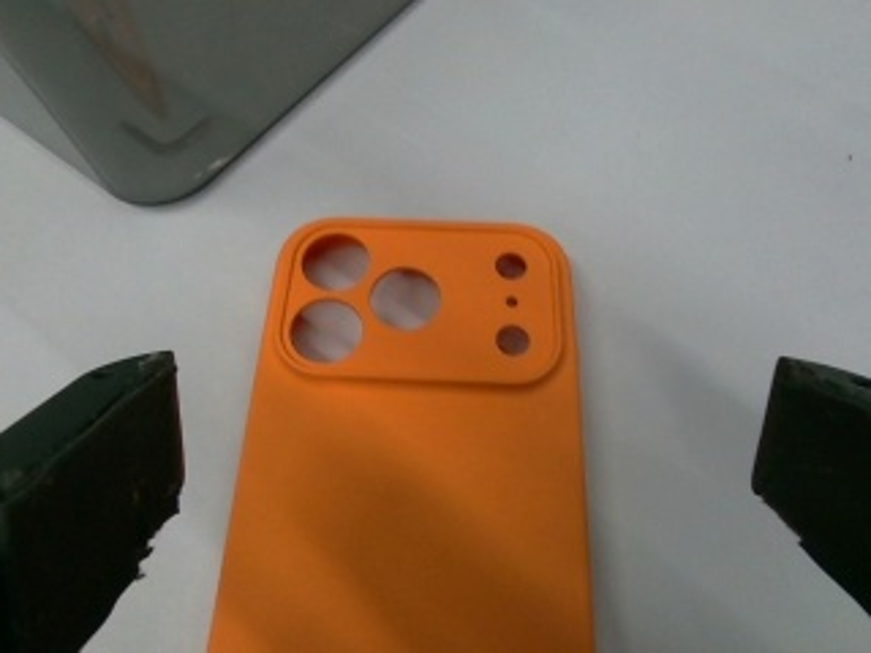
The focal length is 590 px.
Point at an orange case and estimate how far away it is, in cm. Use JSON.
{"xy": [431, 450], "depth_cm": 12.8}
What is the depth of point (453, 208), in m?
0.17
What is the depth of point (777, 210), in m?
0.17
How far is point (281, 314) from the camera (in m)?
0.14
